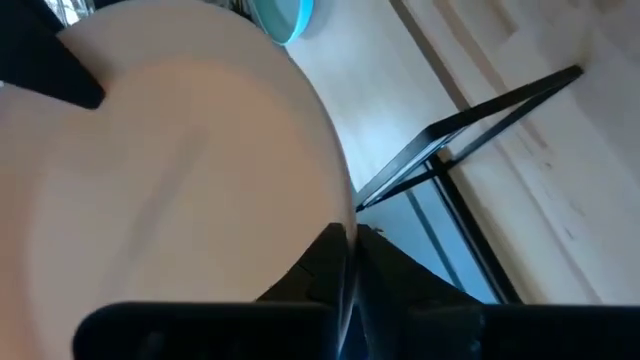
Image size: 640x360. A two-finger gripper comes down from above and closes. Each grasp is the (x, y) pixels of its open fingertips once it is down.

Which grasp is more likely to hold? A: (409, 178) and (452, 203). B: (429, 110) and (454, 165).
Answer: B

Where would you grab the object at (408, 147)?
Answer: [[411, 136], [446, 163]]

